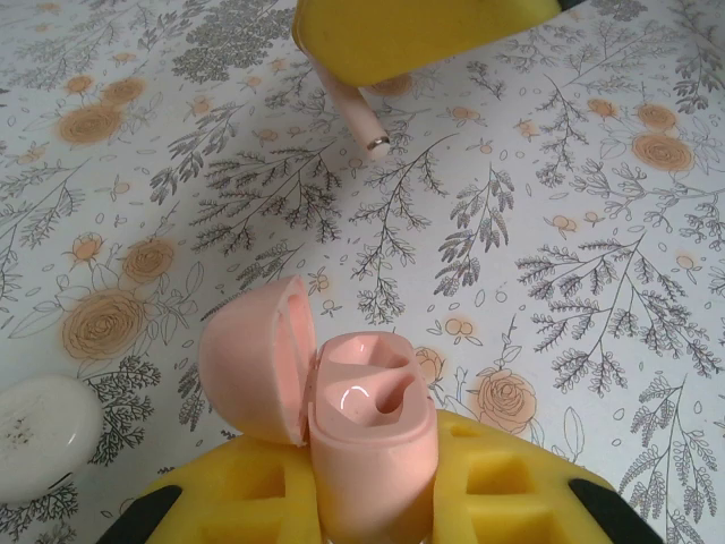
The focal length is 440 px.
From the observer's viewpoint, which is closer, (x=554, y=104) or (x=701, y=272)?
(x=701, y=272)

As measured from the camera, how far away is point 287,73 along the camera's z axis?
1.151 ft

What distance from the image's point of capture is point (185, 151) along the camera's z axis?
0.297 m

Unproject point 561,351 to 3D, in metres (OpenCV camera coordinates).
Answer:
(0.095, 0.039, 0.214)

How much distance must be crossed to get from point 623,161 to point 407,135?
0.479 feet

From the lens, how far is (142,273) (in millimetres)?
239

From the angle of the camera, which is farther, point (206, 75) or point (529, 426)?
point (206, 75)

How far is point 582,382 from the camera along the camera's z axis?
205 mm

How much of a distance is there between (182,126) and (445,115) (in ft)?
0.619

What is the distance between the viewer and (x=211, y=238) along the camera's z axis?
0.253 metres

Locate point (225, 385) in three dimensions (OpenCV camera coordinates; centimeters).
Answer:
(-2.1, 1.7, 6.4)

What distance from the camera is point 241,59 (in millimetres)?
363

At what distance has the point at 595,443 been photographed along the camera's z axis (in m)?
0.189

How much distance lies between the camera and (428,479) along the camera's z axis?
0.064 metres

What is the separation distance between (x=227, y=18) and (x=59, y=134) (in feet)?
0.618

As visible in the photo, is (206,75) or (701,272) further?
(206,75)

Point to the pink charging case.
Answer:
(364, 421)

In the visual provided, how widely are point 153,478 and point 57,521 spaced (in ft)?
0.120
